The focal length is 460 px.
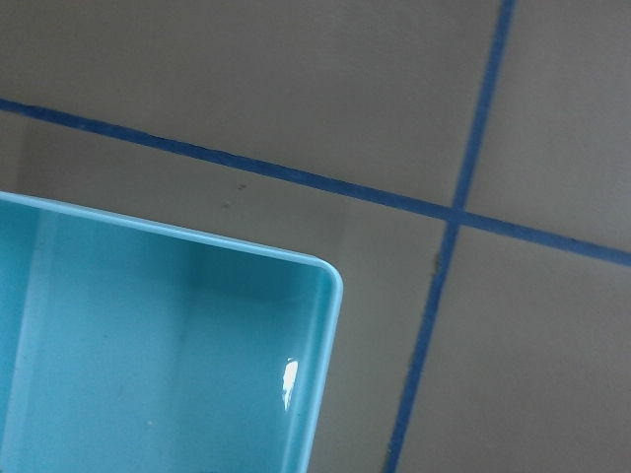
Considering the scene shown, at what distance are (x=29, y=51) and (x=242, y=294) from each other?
0.250m

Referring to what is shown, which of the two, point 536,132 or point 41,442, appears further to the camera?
point 41,442

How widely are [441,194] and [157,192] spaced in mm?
216

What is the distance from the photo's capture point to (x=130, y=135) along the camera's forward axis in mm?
350

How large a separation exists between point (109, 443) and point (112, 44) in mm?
311

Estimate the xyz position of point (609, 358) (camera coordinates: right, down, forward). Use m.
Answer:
(0.220, 0.093, 0.341)

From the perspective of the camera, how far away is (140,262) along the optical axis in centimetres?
35.1

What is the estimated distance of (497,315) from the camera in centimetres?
34.4

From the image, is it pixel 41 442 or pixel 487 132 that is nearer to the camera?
pixel 487 132

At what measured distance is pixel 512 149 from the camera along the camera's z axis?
1.112ft

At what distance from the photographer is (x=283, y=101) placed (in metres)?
0.345

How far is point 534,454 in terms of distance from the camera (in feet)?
1.136

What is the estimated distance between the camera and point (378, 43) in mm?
340

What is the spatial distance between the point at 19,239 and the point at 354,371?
276 millimetres

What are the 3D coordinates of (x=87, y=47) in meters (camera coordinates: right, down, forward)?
(-0.176, -0.144, 0.350)

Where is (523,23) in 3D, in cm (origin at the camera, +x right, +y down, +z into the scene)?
(15.2, -15.6, 33.5)

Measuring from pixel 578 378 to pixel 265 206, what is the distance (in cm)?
27.0

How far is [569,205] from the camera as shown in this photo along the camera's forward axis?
33.8 centimetres

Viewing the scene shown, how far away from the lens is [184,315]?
0.350 meters

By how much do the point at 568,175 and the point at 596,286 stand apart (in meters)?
0.085
